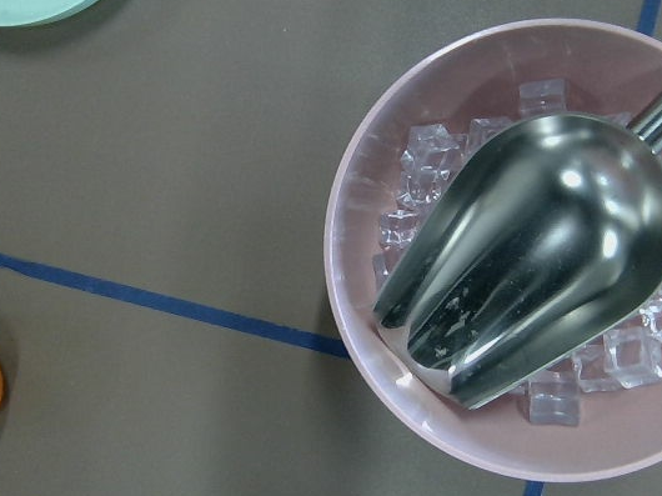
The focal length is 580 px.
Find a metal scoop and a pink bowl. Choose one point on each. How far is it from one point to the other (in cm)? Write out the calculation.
Metal scoop: pixel (548, 241), depth ≈ 25.3 cm
Pink bowl: pixel (617, 69), depth ≈ 27.7 cm
Offset in the image plane ≈ 9.3 cm
Depth offset = 27.7 - 25.3 = 2.4 cm
Total distance = sqrt(offset in the image plane^2 + depth offset^2) = sqrt(9.3^2 + 2.4^2) = 9.6 cm
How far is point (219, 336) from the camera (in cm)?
35.2
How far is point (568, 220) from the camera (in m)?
0.248
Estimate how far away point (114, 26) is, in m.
0.364
